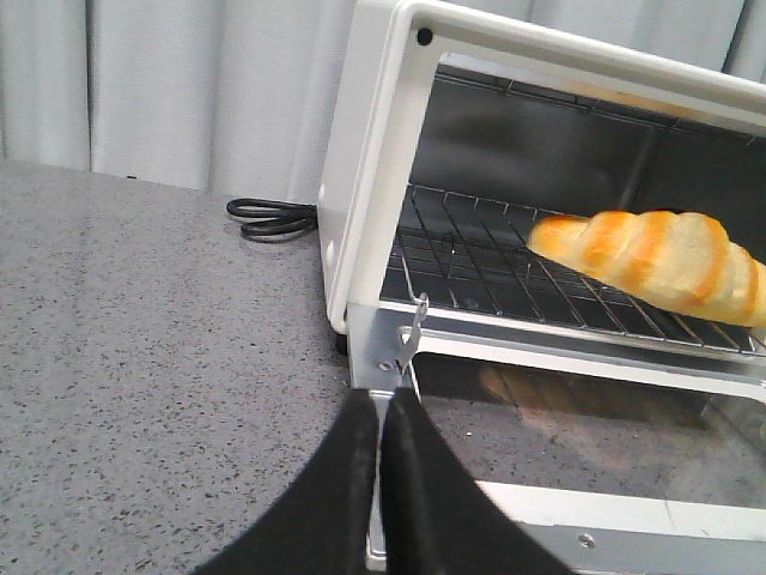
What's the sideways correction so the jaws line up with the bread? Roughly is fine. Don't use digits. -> Sixteen centimetres right.
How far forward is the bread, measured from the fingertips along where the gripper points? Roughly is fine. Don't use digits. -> Twenty-one centimetres.
